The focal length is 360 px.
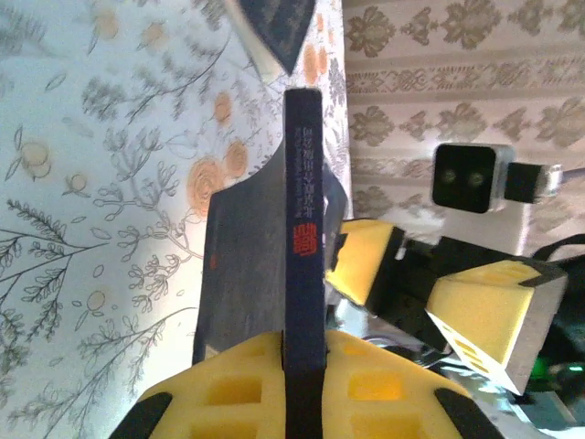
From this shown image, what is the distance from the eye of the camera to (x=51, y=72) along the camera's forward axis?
13.7 centimetres

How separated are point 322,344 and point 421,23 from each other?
0.550 m

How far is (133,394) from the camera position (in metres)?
0.189

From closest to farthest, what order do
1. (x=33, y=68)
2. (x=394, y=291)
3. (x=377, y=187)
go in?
(x=33, y=68), (x=394, y=291), (x=377, y=187)

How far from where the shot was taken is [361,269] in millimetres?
222

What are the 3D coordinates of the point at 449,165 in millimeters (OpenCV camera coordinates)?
(99, -35, 228)

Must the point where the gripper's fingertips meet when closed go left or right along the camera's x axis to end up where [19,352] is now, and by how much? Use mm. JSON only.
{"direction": "left", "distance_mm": 107}

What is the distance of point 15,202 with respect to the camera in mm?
129

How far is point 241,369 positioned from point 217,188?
18.4 centimetres

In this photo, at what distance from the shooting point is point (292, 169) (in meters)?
0.076

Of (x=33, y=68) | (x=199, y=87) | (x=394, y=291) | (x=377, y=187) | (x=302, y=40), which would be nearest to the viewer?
(x=33, y=68)

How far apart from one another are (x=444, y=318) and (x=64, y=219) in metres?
0.161

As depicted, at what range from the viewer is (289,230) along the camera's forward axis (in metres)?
0.074

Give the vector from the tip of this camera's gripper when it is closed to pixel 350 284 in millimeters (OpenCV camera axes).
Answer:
(32, 5, 125)

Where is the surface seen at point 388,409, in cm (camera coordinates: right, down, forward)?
(1.6, 3.2, 5.9)

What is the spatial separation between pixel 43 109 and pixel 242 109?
14.7 cm

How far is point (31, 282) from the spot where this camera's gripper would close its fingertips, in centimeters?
11.3

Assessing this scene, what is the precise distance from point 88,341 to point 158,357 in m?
0.051

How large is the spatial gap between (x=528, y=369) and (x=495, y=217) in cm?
9.3

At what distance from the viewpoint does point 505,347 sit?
13.6 centimetres

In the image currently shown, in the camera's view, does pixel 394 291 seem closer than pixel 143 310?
No

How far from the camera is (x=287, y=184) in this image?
0.075m

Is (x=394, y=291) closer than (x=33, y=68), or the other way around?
(x=33, y=68)

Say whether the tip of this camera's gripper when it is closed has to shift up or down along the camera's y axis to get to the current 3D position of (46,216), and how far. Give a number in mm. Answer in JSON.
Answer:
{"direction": "up", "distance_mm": 36}

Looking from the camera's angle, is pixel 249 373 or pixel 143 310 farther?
pixel 143 310

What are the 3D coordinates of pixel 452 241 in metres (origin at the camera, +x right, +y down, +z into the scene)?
(0.097, 0.014, 0.221)

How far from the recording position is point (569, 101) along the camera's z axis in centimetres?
47.7
